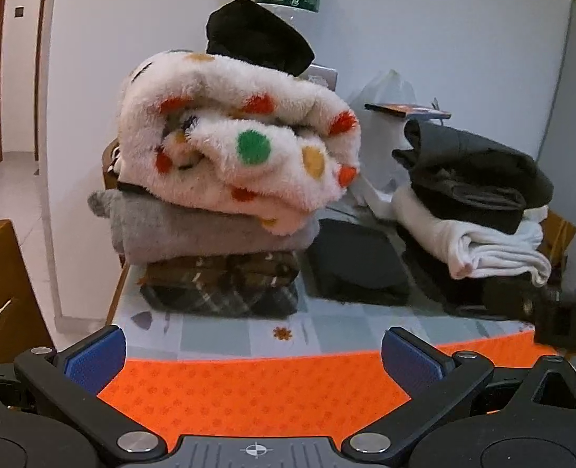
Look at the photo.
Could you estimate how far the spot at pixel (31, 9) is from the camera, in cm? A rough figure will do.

229 centimetres.

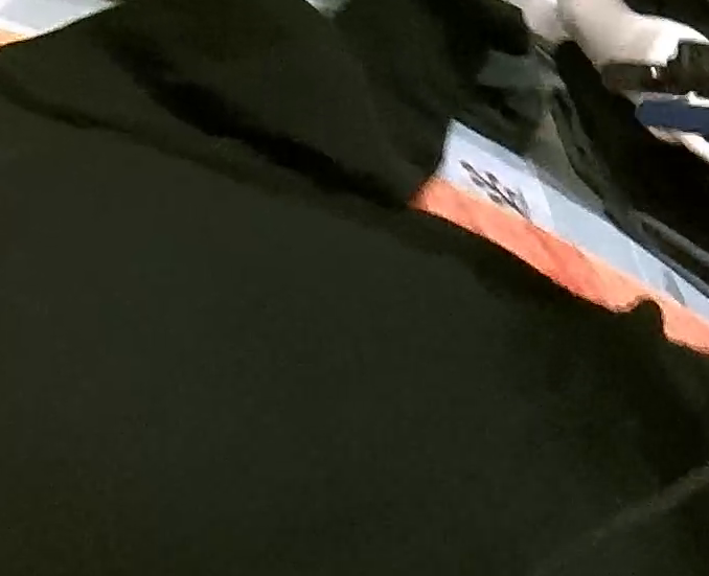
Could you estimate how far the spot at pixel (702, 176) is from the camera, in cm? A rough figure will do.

60 centimetres.

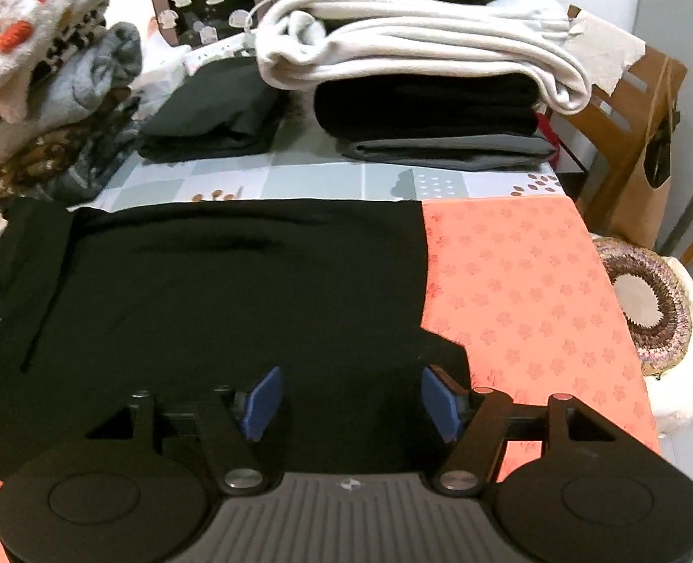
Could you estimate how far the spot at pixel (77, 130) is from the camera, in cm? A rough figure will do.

33 centimetres.

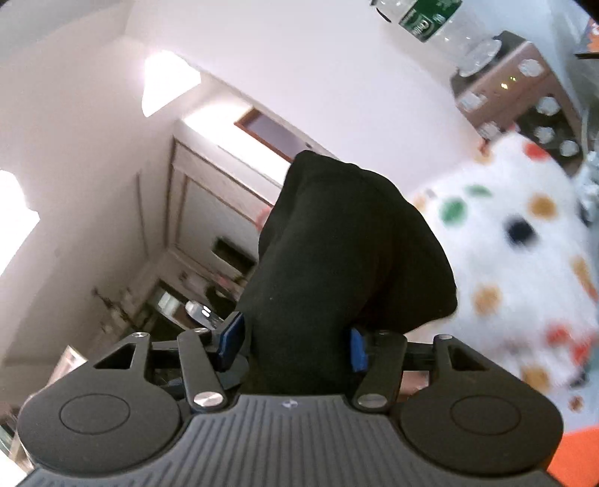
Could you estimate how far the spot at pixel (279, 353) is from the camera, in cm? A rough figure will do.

11 centimetres.

